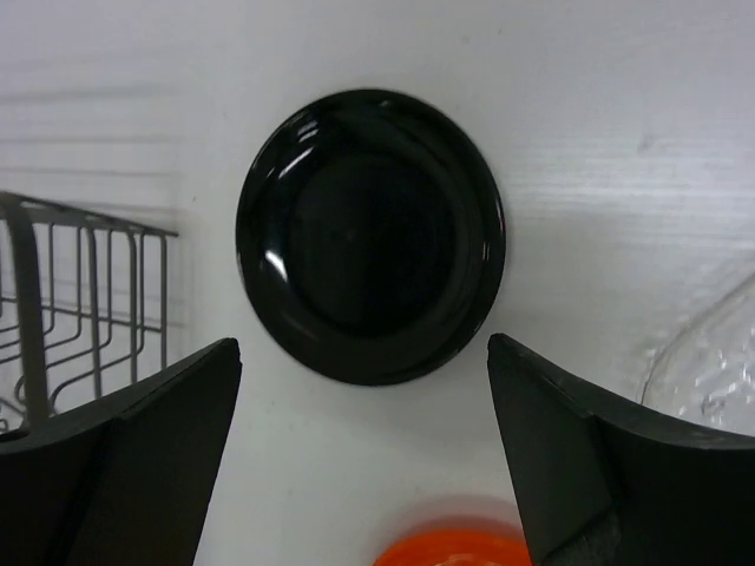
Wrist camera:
Which way do you shift the gripper sideways to widen the gap between it and the orange plate @ x=441, y=547? -> Left.
Which way along the image's horizontal axis does the orange plate @ x=441, y=547 need to go to meet the dish rack @ x=83, y=271? Reply with left or right. -> Left.
Which is it in the photo: is the dish rack @ x=83, y=271 up or down from the orange plate @ x=441, y=547? -> Up.
Would moving the gripper ahead by 20 cm carry its fingertips past the dish rack @ x=83, y=271? -> Yes.
